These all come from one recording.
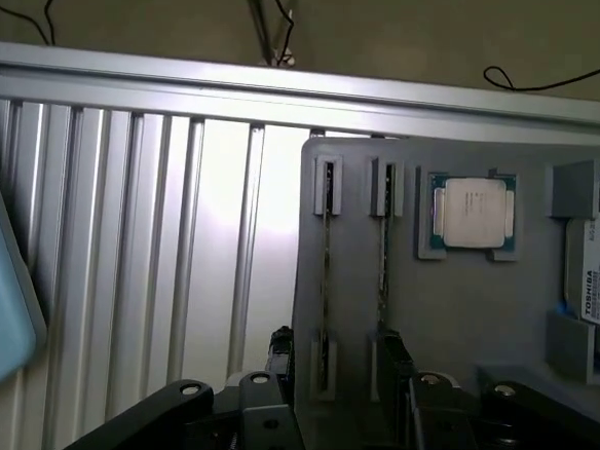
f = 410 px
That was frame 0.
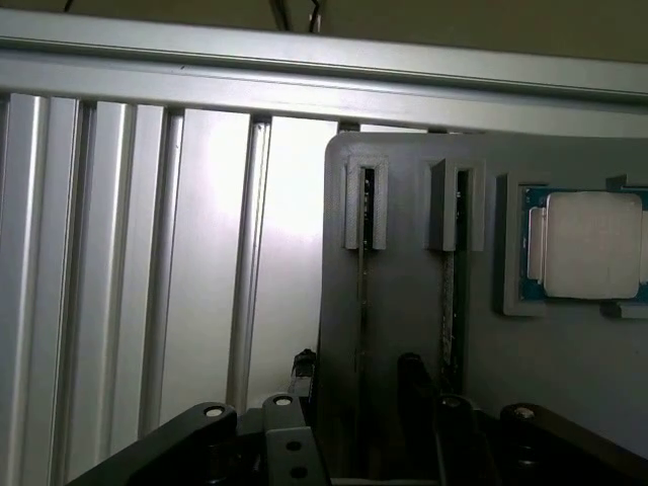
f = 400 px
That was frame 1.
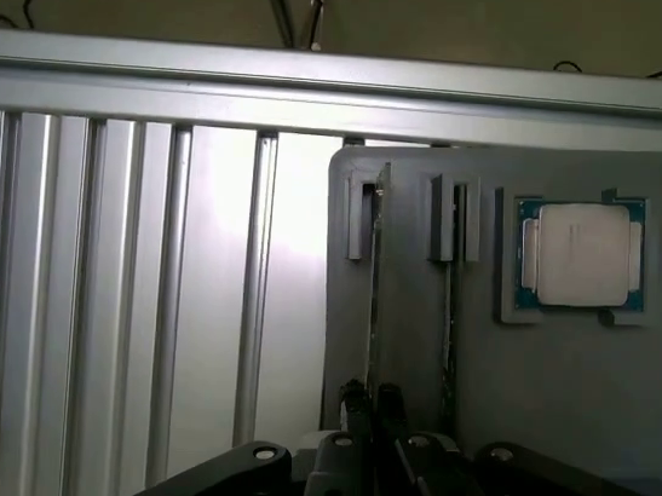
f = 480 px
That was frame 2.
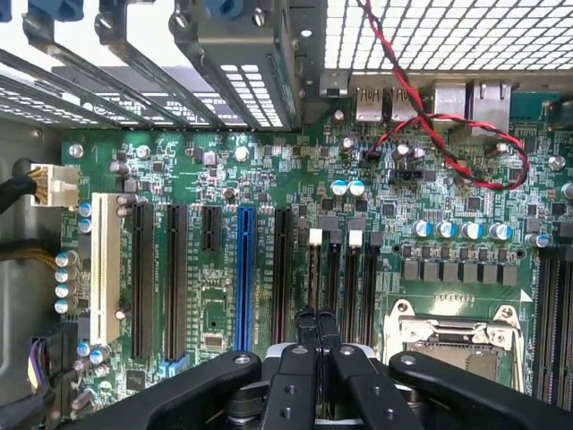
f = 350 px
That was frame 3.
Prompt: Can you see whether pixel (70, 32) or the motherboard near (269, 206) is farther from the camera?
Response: In terms of distance to the camera, between pixel (70, 32) and the motherboard near (269, 206) the larger belongs to the motherboard near (269, 206).

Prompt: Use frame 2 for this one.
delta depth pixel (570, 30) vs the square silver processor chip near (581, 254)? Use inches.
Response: Behind the square silver processor chip near (581, 254), at a greater camera distance, sits pixel (570, 30), by 34.6 inches.

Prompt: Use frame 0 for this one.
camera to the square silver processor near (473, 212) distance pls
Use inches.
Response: In camera coordinates, the square silver processor near (473, 212) has a depth of 9.5 inches.

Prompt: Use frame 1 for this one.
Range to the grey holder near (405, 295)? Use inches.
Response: From the lens, the grey holder near (405, 295) is about 6.6 inches away.

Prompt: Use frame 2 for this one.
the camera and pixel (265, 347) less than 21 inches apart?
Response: yes

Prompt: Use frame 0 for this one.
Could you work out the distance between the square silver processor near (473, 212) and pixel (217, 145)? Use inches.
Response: Measured in 3D, the distance from the square silver processor near (473, 212) to pixel (217, 145) is 6.5 inches.

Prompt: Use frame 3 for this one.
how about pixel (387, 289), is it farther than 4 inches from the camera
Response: yes

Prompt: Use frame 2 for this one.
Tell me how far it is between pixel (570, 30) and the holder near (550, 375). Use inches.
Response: The distance separating pixel (570, 30) and the holder near (550, 375) is roughly 43.9 inches.

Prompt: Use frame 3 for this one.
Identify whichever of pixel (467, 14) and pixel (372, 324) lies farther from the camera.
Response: When pixel (467, 14) and pixel (372, 324) are compared by camera distance, the farther is pixel (372, 324).

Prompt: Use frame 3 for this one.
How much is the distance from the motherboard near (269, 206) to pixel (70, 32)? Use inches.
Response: The Euclidean distance from the motherboard near (269, 206) to pixel (70, 32) measures 4.9 inches.

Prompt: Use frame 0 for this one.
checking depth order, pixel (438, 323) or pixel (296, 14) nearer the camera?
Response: Checking pixel (438, 323) against pixel (296, 14), the one with less depth is pixel (438, 323).

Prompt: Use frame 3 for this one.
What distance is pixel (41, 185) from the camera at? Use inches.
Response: The camera is separated from pixel (41, 185) by 7.1 inches.

